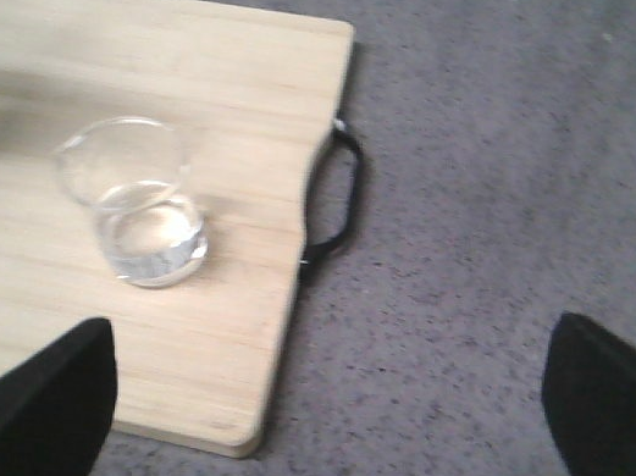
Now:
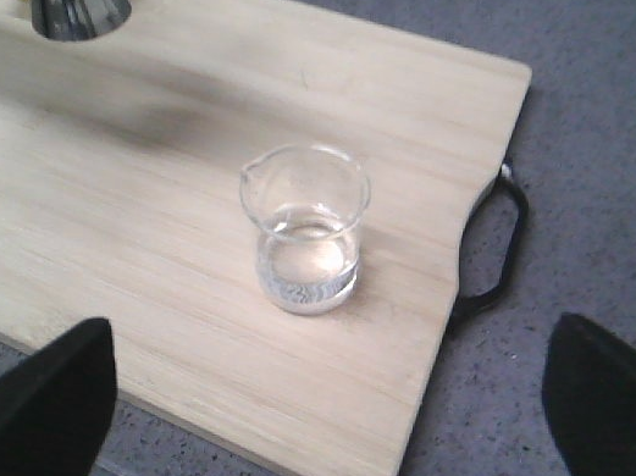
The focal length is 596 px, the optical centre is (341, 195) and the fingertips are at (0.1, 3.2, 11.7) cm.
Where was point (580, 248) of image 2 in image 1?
[415, 185]
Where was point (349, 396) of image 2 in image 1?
[210, 352]
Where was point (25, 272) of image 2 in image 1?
out of view
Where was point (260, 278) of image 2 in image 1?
[109, 261]
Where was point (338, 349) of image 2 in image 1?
[195, 312]
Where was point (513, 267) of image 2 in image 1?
[357, 212]
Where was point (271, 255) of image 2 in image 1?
[115, 236]
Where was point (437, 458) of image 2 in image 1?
[303, 394]
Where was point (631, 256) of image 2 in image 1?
[460, 184]
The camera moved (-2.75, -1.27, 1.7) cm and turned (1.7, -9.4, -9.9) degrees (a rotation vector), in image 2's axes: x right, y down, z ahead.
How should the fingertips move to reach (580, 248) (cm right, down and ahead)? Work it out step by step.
In image 1: (415, 185)
Lens distortion: small
Without the rotation = (415, 185) rotated by (-1.7, 9.4, 9.9) degrees = (516, 225)
Disparity in x = 516 - 580 = -64 px
Pixels from centre = 516 - 341 = 175 px
Depth = (focal length * move right - pixels from centre * move ahead) / disparity = (596 * (-2.75) - 175 * 1.7) / (-64) = (-1639 - 297.5) / (-64) = -1936.5 / (-64) = 30.3 cm
Right of the camera ≈ 12.0 cm
Down from the camera ≈ 2.6 cm
Offset = (right, down, depth) - fingertips = (12.0, 2.6, 30.3) - (0.1, 3.2, 11.7) = (11.9, -0.6, 18.6) cm
Between the fingers? no
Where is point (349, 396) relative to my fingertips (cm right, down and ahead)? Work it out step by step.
In image 1: (210, 352)
Lens distortion: small
Without the rotation = (210, 352) rotated by (-1.7, 9.4, 9.9) degrees = (283, 351)
Disparity in x = 283 - 349 = -66 px
Pixels from centre = 283 - 341 = -58 px
Depth = (focal length * move right - pixels from centre * move ahead) / disparity = (596 * (-2.75) - (-58) * 1.7) / (-66) = (-1639 - (-98.6)) / (-66) = -1540.4 / (-66) = 23.3 cm
Right of the camera = (x - centre x) * depth / focal length = (349 - 341) * 23.3 / 596 = 0.3 cm
Down from the camera = (y - centre y) * depth / focal length = (396 - 195) * 23.3 / 596 = 7.9 cm
Offset = (right, down, depth) - fingertips = (0.3, 7.9, 23.3) - (0.1, 3.2, 11.7) = (0.2, 4.7, 11.6) cm
Between the fingers? no
